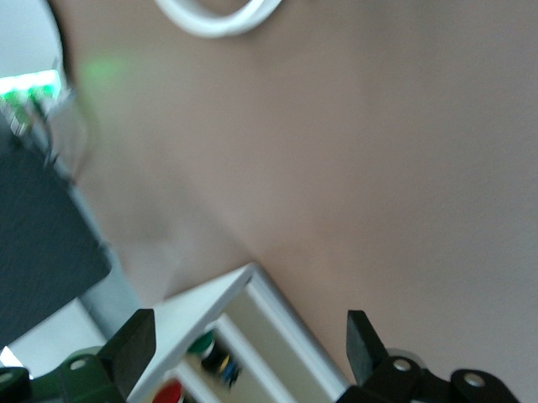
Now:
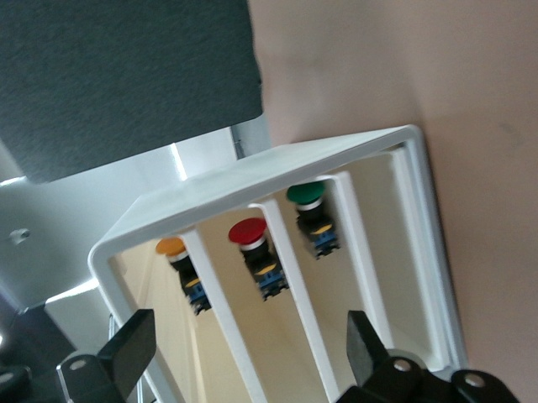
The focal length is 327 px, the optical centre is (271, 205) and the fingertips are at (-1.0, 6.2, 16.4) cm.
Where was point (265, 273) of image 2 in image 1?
out of view
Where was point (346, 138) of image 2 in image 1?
[211, 286]
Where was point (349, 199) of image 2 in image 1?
[234, 331]
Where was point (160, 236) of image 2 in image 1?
out of view
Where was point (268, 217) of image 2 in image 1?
[183, 375]
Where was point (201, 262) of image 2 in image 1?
out of view
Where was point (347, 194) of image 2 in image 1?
[231, 328]
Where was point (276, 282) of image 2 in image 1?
out of view
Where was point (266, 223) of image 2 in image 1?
[180, 383]
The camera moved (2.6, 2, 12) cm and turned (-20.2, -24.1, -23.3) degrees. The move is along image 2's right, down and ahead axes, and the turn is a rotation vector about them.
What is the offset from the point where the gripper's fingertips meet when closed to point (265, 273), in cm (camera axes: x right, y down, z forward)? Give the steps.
In image 1: out of view, so can't triangulate
Depth by eye ≈ 30.9 cm
Right of the camera = (x - centre x) * depth / focal length = (265 - 271) * 30.9 / 327 = -0.6 cm
Down from the camera = (y - centre y) * depth / focal length = (273 - 205) * 30.9 / 327 = 6.4 cm
Offset = (right, down, depth) - fingertips = (-0.6, 6.4, 30.9) - (-1.0, 6.2, 16.4) = (0.4, 0.2, 14.5) cm
Would the fingertips close on that exact spot? no
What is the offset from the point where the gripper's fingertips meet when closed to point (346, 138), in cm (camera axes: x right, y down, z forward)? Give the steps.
In image 1: (211, 286)
Lens distortion: small
Without the rotation = (211, 286) rotated by (20.2, 24.1, 23.3) degrees = (345, 169)
Shift in y = 169 - 138 = 31 px
Pixels from centre = 169 - 205 = -36 px
Depth = (focal length * move down - pixels from centre * move ahead) / shift = (327 * 2 - (-36) * 12) / 31 = (654 - (-432)) / 31 = 1086 / 31 = 35.0 cm
Right of the camera = (x - centre x) * depth / focal length = (346 - 271) * 35.0 / 327 = 8.0 cm
Down from the camera = (y - centre y) * depth / focal length = (138 - 205) * 35.0 / 327 = -7.2 cm
Offset = (right, down, depth) - fingertips = (8.0, -7.2, 35.0) - (-1.0, 6.2, 16.4) = (9.0, -13.4, 18.6) cm
Would the fingertips close on that exact spot? no
